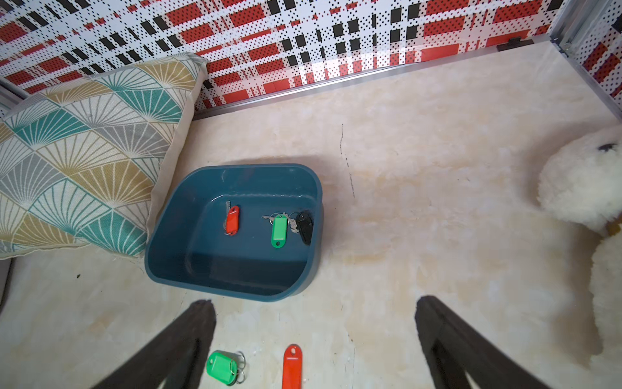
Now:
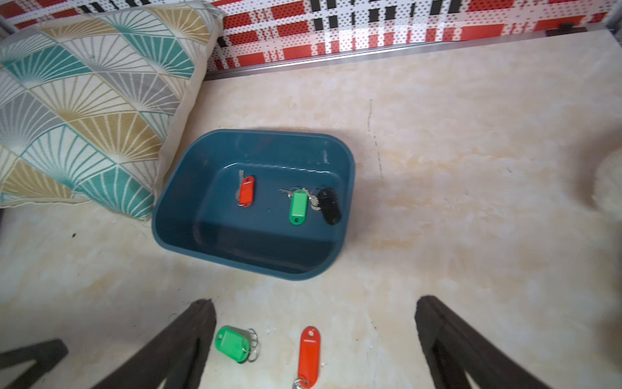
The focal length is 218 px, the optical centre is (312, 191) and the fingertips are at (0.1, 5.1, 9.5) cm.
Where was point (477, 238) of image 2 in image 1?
[441, 246]
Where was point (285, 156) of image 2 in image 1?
[265, 185]
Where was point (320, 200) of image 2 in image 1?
[298, 222]
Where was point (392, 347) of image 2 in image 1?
[367, 357]
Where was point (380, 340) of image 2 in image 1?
[356, 352]
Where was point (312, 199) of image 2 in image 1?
[291, 223]
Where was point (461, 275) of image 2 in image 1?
[428, 282]
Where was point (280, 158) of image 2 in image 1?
[261, 187]
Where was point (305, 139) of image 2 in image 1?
[280, 169]
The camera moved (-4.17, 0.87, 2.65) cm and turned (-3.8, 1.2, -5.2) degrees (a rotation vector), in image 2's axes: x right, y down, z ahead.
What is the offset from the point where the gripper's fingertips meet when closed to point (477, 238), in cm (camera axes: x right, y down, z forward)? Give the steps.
Match in image 1: (441, 246)
Lens distortion: small
Corrected for the turn = (441, 246) rotated by (3.8, -1.2, 5.2) degrees = (428, 241)
Parallax in x = 428 − 477 = -49 px
Pixels from centre = 428 − 312 = 116 px
Depth = (focal length × move right − pixels from centre × move ahead) / parallax = (218 × (-4.17) − 116 × 2.65) / (-49) = (-909.06 − 307.4) / (-49) = -1216.46 / (-49) = 24.8 cm
Right of the camera ≈ 18.7 cm
Down from the camera ≈ 5.0 cm
Offset = (right, down, depth) − fingertips = (18.7, 5.0, 24.8) − (0.1, 5.1, 9.5) = (18.6, -0.1, 15.3) cm
Between the fingers? no
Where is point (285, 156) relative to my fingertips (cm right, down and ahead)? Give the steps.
Match in image 1: (265, 185)
Lens distortion: small
Corrected for the turn = (265, 185) rotated by (3.8, -1.2, 5.2) degrees = (261, 166)
Parallax in x = 261 − 285 = -24 px
Pixels from centre = 261 − 312 = -51 px
Depth = (focal length × move right − pixels from centre × move ahead) / parallax = (218 × (-4.17) − (-51) × 2.65) / (-24) = (-909.06 − (-135.15)) / (-24) = -773.91 / (-24) = 32.2 cm
Right of the camera ≈ -4.1 cm
Down from the camera ≈ -4.7 cm
Offset = (right, down, depth) − fingertips = (-4.1, -4.7, 32.2) − (0.1, 5.1, 9.5) = (-4.2, -9.8, 22.7) cm
Between the fingers? no
